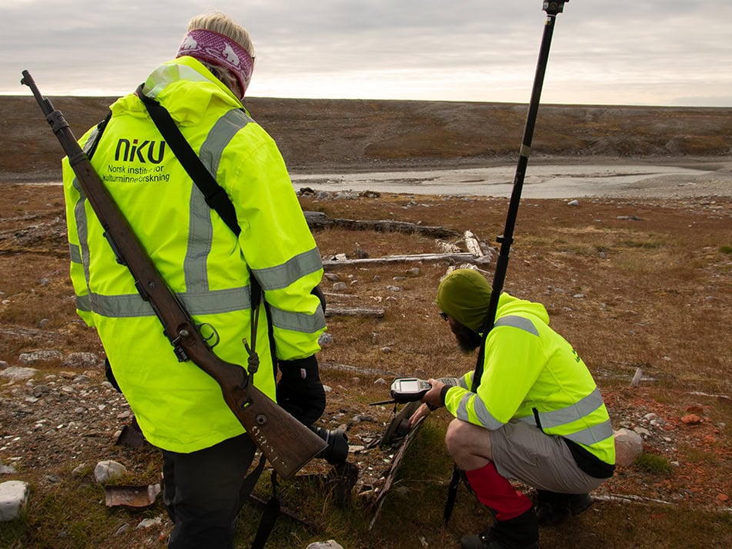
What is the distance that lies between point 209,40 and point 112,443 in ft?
10.5

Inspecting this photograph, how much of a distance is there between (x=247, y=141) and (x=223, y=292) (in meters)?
0.60

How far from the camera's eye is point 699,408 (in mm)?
5641

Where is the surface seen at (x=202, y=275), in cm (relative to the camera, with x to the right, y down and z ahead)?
(-65, 0, 225)

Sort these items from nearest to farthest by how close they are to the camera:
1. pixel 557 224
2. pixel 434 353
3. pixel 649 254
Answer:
1. pixel 434 353
2. pixel 649 254
3. pixel 557 224

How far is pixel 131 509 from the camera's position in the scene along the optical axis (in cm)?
363

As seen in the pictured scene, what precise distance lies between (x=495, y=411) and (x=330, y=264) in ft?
30.6

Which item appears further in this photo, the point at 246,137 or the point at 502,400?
the point at 502,400

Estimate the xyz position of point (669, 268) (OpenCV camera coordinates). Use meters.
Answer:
(6.92, -0.13, 13.53)

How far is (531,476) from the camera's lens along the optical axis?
3495 millimetres

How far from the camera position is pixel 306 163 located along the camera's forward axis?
5742 centimetres

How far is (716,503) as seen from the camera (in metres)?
4.12

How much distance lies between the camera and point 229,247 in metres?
2.24

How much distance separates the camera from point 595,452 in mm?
3454

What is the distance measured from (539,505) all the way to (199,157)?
3.22 metres

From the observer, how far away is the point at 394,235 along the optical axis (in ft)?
53.3

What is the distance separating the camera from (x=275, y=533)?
11.7 feet

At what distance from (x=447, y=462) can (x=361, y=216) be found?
1469 cm

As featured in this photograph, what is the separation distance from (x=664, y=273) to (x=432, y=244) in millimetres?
5396

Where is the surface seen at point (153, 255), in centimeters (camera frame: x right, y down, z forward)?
(-86, -8, 231)

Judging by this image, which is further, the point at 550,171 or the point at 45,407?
the point at 550,171

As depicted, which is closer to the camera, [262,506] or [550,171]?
[262,506]

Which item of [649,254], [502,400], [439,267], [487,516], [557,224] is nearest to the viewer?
[502,400]
